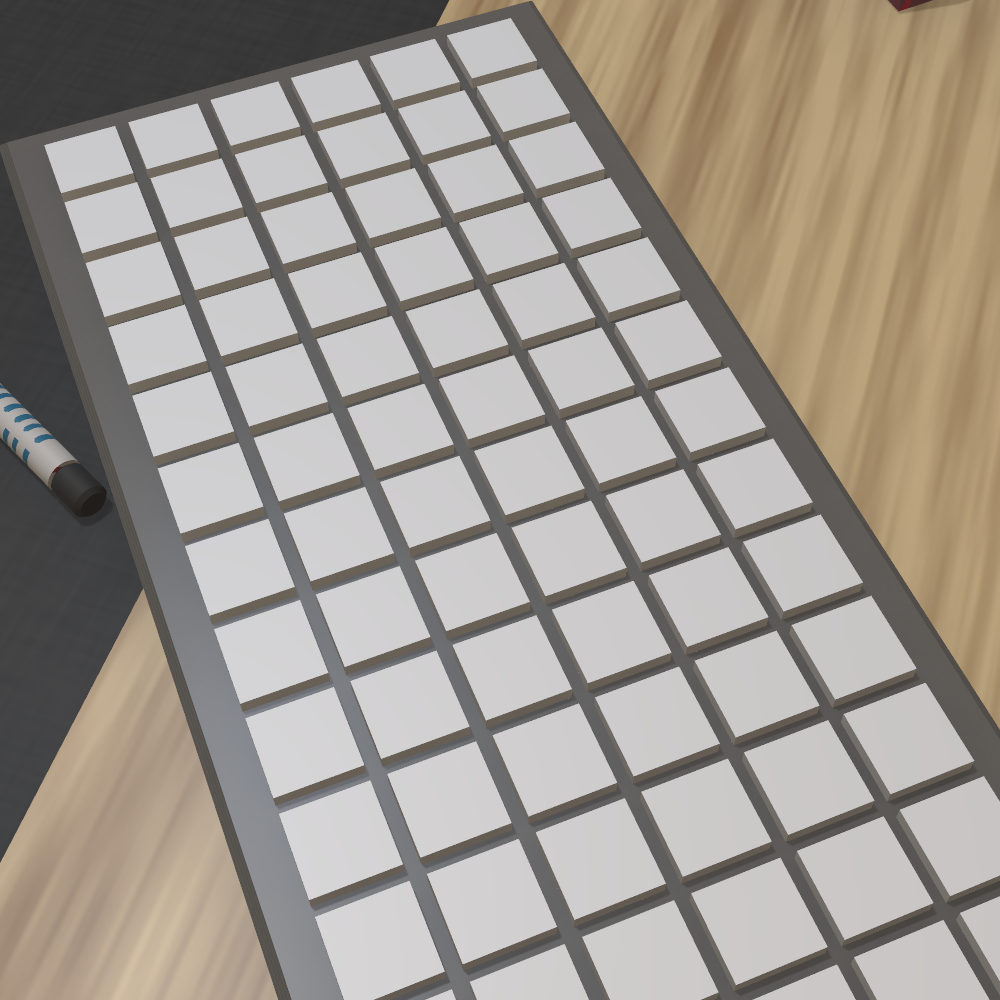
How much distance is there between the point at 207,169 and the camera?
14.06 inches

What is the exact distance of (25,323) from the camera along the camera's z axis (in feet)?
1.17

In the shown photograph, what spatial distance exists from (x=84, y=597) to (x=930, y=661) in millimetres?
159

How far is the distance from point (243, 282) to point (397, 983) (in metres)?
0.15

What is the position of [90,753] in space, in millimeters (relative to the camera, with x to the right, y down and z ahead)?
(-74, 46, 297)

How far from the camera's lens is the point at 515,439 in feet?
1.03

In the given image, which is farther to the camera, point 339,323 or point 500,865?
point 339,323

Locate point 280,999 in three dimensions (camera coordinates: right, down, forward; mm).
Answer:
(-35, 79, 258)

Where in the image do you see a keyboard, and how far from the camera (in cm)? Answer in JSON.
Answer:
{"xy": [502, 552], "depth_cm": 30.0}

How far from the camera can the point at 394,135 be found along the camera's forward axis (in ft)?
1.19

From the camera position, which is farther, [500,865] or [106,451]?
[106,451]

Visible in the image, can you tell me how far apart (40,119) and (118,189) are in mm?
55

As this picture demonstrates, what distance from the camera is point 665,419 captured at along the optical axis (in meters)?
0.32

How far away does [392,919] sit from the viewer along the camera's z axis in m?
0.26

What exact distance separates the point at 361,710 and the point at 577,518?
55 mm

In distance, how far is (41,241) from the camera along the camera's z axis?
0.35 m

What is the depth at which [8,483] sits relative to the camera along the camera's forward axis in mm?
333

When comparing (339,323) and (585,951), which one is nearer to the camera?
(585,951)
